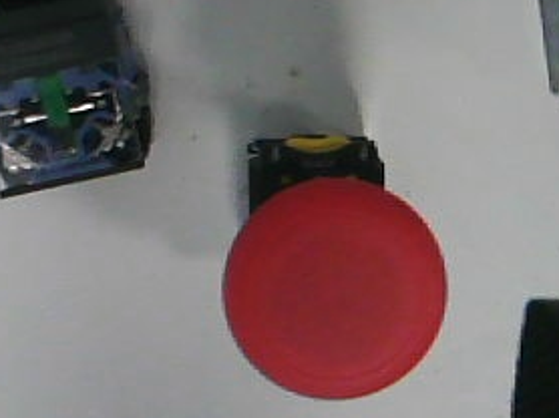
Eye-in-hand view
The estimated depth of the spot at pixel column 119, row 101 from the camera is 205 mm.
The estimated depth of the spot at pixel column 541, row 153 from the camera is 243 mm.
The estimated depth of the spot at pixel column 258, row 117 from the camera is 235 mm.
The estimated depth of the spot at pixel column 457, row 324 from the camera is 247 mm.
